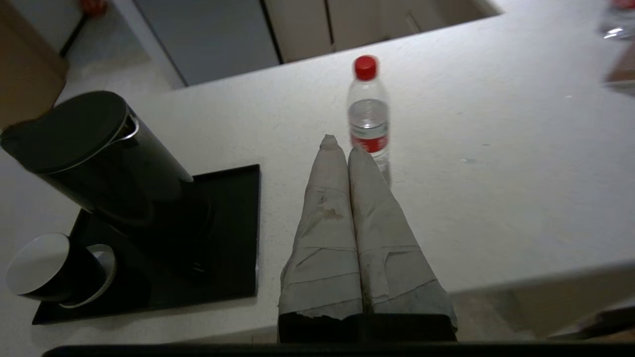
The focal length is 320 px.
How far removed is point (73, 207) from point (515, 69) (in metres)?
0.911

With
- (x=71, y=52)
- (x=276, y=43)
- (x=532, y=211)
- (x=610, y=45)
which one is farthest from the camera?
(x=71, y=52)

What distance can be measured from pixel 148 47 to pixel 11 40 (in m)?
1.012

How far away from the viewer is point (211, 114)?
2.313ft

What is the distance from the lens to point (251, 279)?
0.466 m

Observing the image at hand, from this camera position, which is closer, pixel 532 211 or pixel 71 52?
pixel 532 211

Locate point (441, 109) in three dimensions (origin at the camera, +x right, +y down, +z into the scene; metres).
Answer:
(0.226, -0.134, 0.596)

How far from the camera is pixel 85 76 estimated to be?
2271 mm

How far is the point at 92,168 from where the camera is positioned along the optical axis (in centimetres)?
35.1

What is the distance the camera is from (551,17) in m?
0.696

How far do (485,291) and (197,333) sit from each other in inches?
15.64

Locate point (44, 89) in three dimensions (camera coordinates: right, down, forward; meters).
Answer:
(-1.834, -0.600, 2.066)

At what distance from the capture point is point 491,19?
0.730 meters

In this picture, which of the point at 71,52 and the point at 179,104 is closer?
the point at 179,104

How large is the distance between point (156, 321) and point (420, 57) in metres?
0.700

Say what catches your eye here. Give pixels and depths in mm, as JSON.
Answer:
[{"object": "bottle", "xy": [368, 108], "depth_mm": 433}]

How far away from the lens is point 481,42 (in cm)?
68.7

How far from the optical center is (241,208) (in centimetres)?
54.1
